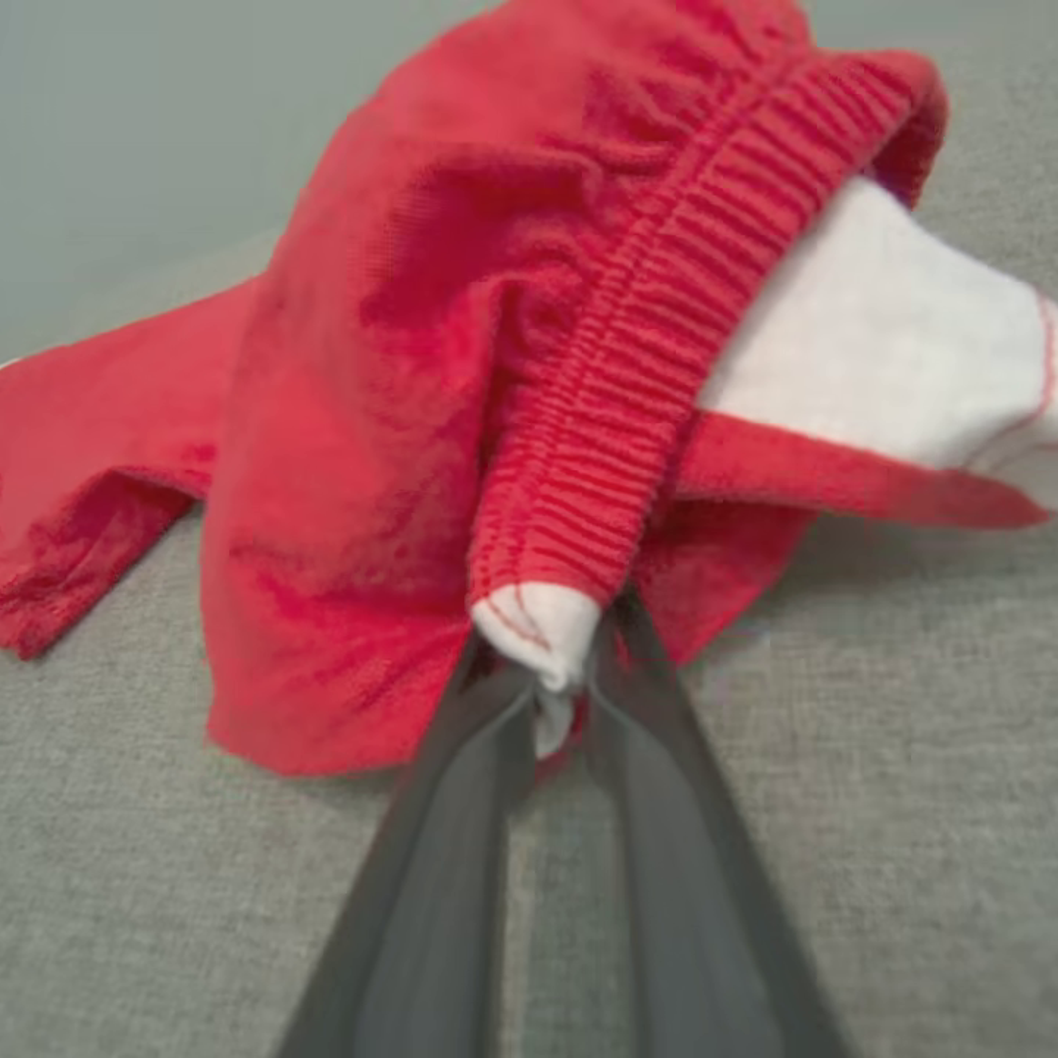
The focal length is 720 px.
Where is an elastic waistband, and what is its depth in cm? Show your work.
Pixel: (609, 338)
Edge pixels: (476, 599), (892, 51)
Size in pixels = √((892 - 476)² + (599 - 51)²) = 688 px
Physical size ≈ 9.1 cm
Distance from the camera = focal length · physical size / size in pixels = 720 · 9.1 / 688 = 9.5 cm
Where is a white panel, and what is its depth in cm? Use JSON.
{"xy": [917, 369], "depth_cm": 8.7}
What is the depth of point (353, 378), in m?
0.091
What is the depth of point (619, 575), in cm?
8.9
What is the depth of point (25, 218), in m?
0.683
